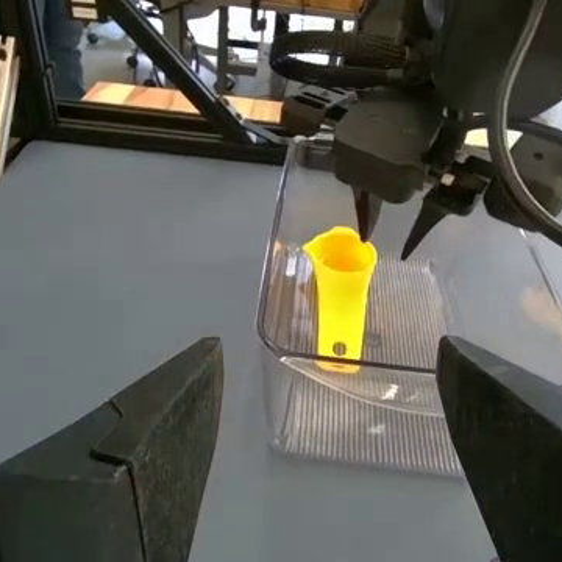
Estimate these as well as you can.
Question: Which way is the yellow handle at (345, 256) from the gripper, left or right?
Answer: right

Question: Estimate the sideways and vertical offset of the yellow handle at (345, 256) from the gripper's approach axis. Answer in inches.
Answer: right by 1.1 inches, then down by 2.3 inches

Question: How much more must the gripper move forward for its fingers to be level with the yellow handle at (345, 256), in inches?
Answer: 10.5 inches

